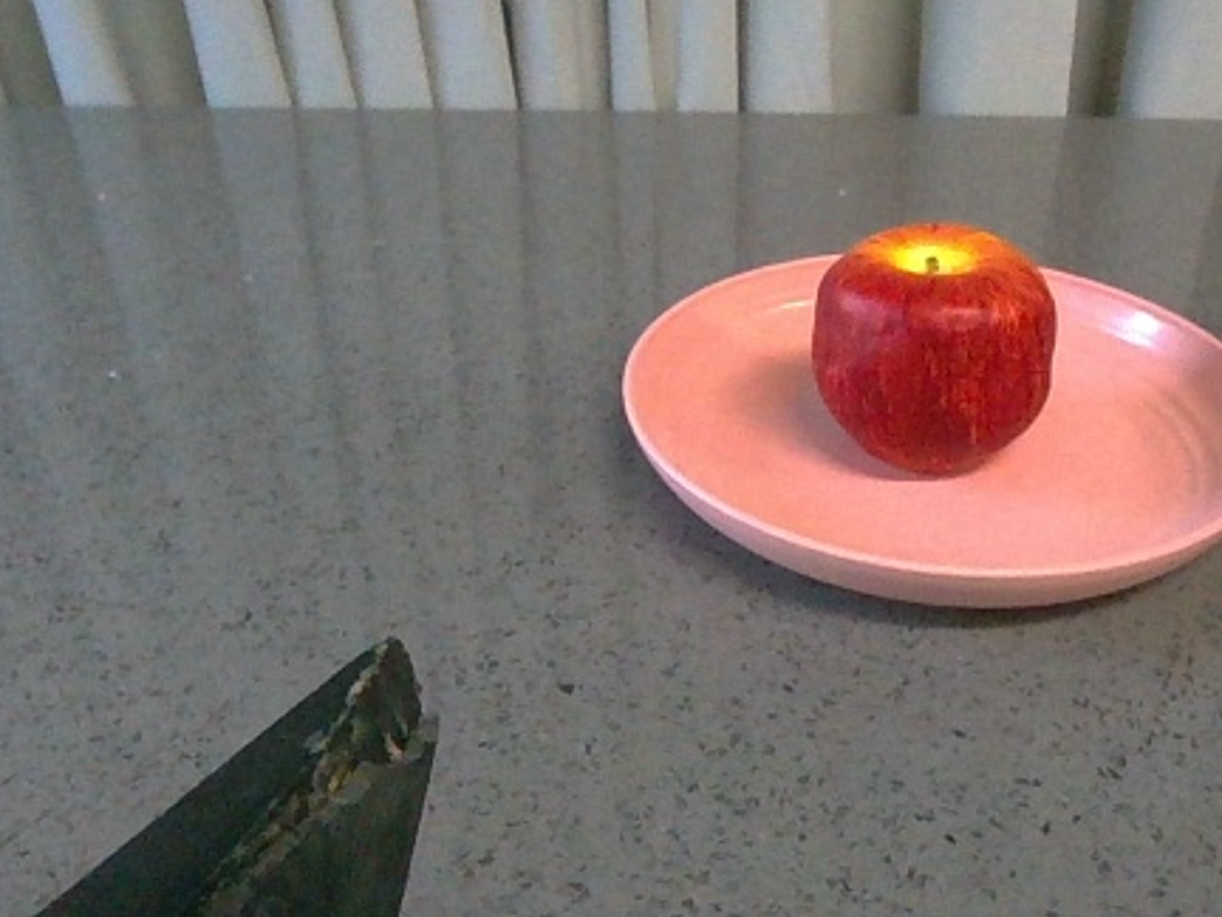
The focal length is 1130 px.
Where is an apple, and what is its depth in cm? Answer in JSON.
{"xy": [934, 349], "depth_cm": 30.3}
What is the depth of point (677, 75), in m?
0.718
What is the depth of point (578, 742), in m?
0.250
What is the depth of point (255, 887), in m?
0.071
